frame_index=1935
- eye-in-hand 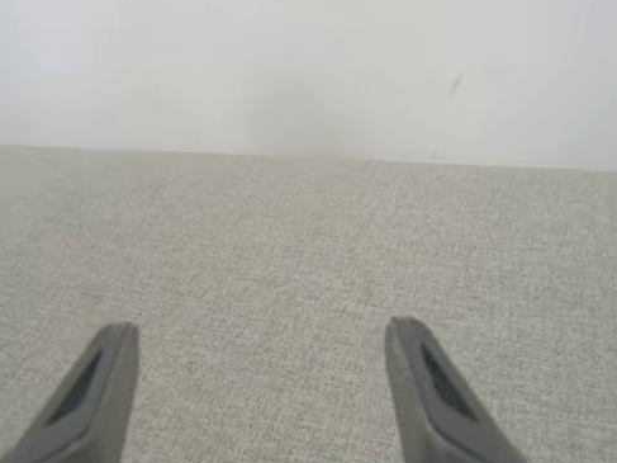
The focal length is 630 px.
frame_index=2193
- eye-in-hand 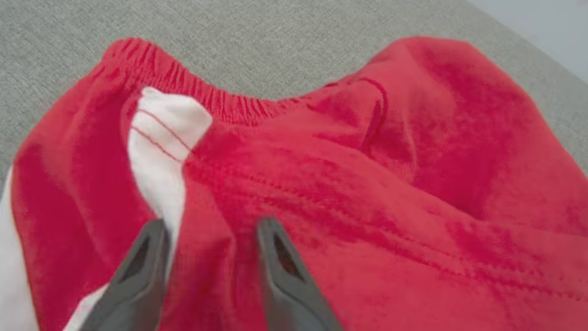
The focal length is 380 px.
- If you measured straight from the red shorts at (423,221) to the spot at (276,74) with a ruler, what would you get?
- Roughly 10.2 cm
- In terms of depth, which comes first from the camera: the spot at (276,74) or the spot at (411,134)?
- The spot at (411,134)
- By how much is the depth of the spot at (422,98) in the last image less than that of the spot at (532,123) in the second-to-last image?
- 35.5 cm
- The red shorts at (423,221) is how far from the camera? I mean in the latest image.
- Roughly 13.4 cm
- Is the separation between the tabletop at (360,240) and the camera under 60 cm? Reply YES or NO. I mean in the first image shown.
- YES
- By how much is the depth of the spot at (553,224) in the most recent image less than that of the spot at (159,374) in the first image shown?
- 7.2 cm
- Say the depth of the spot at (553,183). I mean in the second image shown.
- Roughly 15.0 cm
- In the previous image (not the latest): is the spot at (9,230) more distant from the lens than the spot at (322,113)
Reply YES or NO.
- NO
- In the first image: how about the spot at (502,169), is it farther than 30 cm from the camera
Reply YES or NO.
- YES
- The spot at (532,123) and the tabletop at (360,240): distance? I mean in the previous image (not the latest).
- Roughly 28.0 cm
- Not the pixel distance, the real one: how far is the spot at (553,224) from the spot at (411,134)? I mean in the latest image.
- Roughly 5.8 cm
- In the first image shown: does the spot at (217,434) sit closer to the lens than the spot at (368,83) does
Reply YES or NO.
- YES
